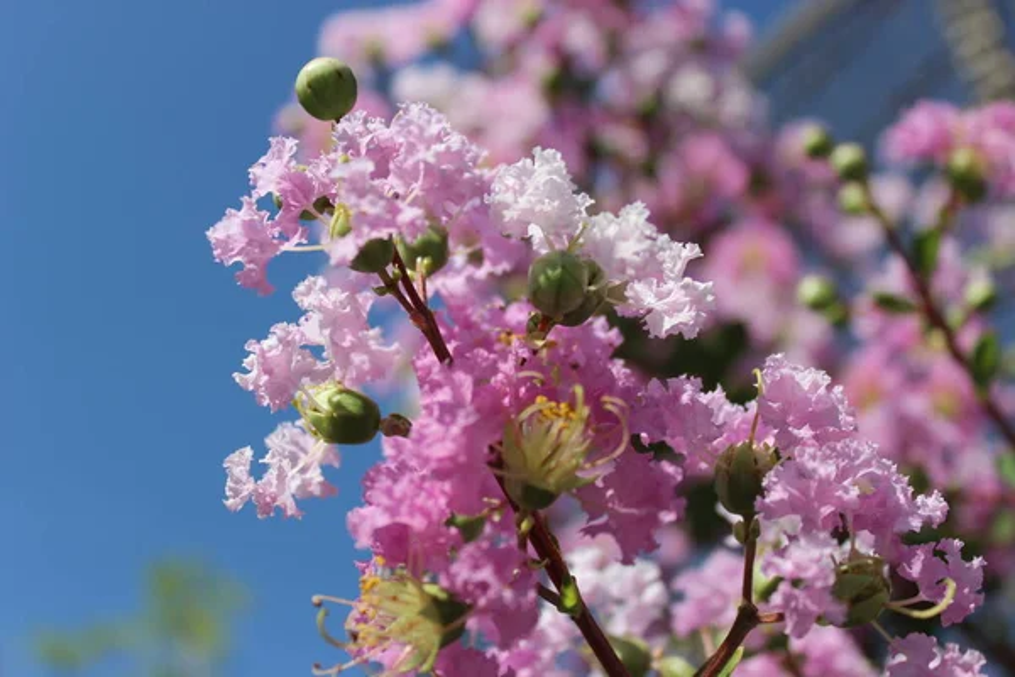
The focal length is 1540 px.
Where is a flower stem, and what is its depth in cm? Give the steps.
Location: (422, 313)
Endpoints: (395, 249), (447, 363)
Apparent size = √((447 - 395)² + (363 - 249)²) = 125 px
Actual size ≈ 1.5 cm
Distance = focal length × actual size / apparent size = 1540 × 1.5 / 125 = 18.5 cm
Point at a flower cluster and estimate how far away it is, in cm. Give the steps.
Location: (574, 386)
Endpoints: (296, 88), (973, 671)
Apparent size = √((973 - 296)² + (671 - 88)²) = 893 px
Actual size ≈ 10.5 cm
Distance = focal length × actual size / apparent size = 1540 × 10.5 / 893 = 18.1 cm
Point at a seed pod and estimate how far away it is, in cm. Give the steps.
Location: (340, 415)
Endpoints: (296, 403), (379, 425)
Apparent size = √((379 - 296)² + (425 - 403)²) = 86 px
Actual size ≈ 1.0 cm
Distance = focal length × actual size / apparent size = 1540 × 1.0 / 86 = 17.9 cm
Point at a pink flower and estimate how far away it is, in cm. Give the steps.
Location: (281, 473)
Endpoints: (225, 495), (335, 451)
Apparent size = √((335 - 225)² + (495 - 451)²) = 118 px
Actual size ≈ 1.4 cm
Distance = focal length × actual size / apparent size = 1540 × 1.4 / 118 = 18.3 cm
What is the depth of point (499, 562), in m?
0.17
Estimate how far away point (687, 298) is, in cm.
18.1
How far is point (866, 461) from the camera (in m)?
0.17
